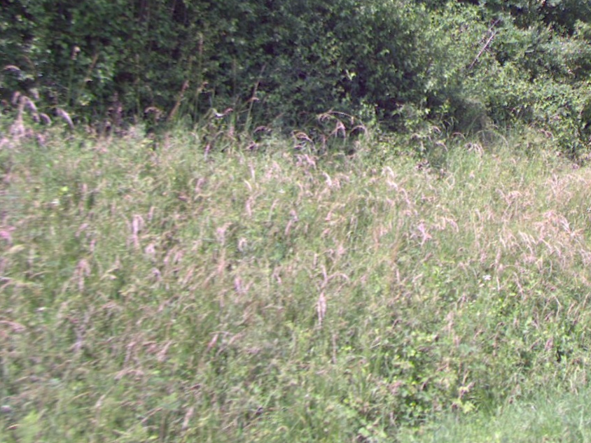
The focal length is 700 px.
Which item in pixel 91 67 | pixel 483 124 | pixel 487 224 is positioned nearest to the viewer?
pixel 91 67

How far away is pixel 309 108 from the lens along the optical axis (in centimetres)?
788

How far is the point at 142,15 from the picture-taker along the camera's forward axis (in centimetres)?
686

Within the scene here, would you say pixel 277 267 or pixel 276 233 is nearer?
pixel 277 267

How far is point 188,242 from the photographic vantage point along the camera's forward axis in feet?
17.9

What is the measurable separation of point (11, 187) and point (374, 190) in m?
3.43

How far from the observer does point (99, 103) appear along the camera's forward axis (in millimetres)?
6602

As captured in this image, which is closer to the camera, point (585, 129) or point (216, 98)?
point (216, 98)

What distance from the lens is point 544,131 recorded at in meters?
10.2

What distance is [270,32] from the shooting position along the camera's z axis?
778cm

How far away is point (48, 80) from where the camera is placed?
6361 millimetres

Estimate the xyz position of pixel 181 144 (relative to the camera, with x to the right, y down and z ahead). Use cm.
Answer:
(-98, -65, 620)

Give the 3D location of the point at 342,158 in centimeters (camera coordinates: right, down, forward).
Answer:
(49, -63, 718)

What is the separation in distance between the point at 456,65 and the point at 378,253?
4.61m

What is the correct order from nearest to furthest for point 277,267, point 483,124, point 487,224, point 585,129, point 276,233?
point 277,267, point 276,233, point 487,224, point 483,124, point 585,129

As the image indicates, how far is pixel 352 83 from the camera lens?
824 cm

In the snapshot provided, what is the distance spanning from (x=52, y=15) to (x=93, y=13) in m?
0.34

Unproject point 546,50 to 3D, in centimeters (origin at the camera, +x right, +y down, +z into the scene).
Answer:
(433, -283, 1145)

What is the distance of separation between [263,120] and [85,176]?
2.48m

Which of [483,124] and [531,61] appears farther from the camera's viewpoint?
[531,61]

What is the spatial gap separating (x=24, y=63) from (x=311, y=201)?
107 inches

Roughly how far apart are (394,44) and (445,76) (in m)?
0.80

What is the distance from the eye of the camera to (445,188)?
772cm
